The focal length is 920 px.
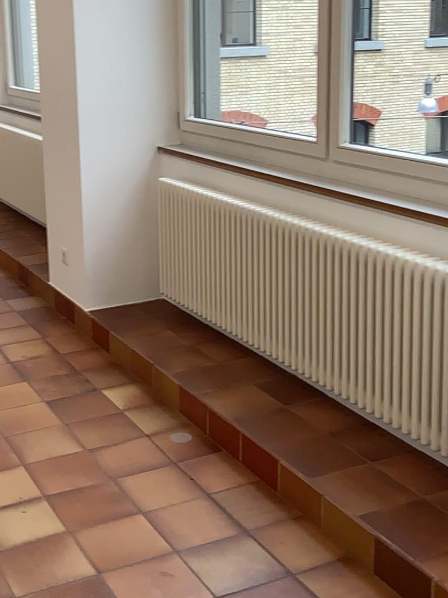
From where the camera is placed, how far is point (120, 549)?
9.36 feet

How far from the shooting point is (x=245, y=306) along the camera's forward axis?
4.03m

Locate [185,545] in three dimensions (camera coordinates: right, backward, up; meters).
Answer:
(-0.12, -2.88, -0.74)

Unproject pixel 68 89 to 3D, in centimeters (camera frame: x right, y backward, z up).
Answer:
(-80, -461, 107)

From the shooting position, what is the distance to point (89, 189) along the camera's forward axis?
4643 mm

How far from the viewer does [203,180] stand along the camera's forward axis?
4.25 meters

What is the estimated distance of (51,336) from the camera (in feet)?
15.1

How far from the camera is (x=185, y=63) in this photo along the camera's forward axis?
4.59 metres

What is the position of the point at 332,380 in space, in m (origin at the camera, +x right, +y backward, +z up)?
(0.40, -3.53, -0.30)

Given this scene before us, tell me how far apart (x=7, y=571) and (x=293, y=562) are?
32.6 inches

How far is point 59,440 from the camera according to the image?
3.55 metres

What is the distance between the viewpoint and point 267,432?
337 centimetres

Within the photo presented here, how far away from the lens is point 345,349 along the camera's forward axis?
3.41 m
